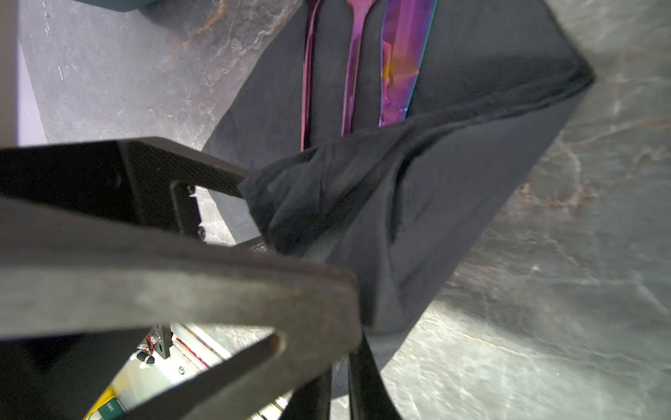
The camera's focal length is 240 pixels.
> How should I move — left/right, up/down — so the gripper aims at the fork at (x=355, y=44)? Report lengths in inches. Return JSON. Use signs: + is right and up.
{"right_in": 0.3, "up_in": 3.9}
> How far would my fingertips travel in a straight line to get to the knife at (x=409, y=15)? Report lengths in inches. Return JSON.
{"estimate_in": 4.8}
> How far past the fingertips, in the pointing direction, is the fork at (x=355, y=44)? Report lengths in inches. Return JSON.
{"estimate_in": 2.4}
